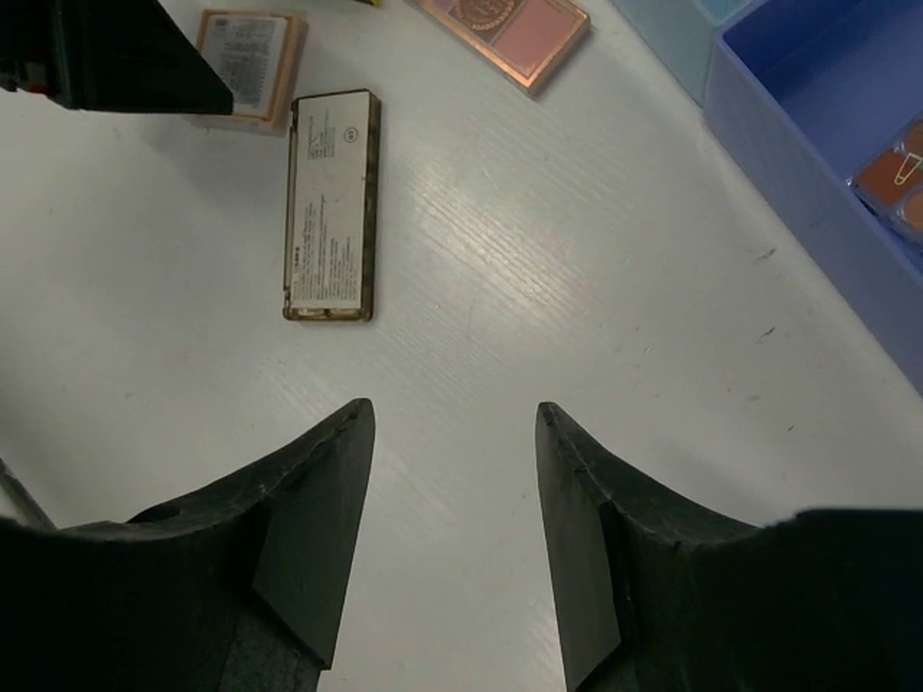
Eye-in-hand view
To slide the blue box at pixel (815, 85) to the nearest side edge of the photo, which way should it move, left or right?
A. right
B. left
A

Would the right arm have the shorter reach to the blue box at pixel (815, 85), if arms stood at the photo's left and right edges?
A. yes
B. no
A

